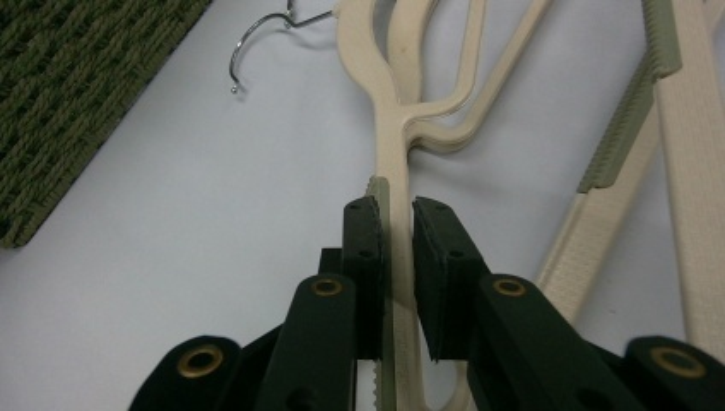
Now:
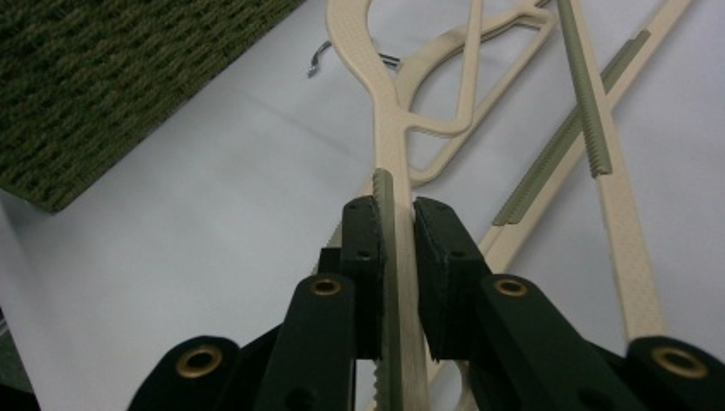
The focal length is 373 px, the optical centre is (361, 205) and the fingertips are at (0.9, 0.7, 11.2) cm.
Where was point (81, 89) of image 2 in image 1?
[2, 94]
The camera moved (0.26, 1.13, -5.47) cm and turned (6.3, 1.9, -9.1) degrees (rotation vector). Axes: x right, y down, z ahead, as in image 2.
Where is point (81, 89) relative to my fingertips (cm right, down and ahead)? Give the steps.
Same point in image 1: (2, 94)
Lens distortion: small
With the camera's turn undone = (2, 94) rotated by (-6.3, -1.9, 9.1) degrees = (10, 79)
Disparity in x = 10 - 81 = -71 px
Pixels from centre = 10 - 361 = -351 px
Depth = (focal length * move right - pixels from centre * move ahead) / disparity = (373 * 0.26 - (-351) * (-5.47)) / (-71) = (96.98 - 1919.97) / (-71) = -1822.99 / (-71) = 25.7 cm
Right of the camera: about -19.6 cm
Down from the camera: about -8.0 cm
From the fingertips = (right, down, depth) - fingertips = (-19.6, -8.0, 25.7) - (0.9, 0.7, 11.2) = (-20.5, -8.7, 14.5) cm
Would the fingertips close on that exact spot? no
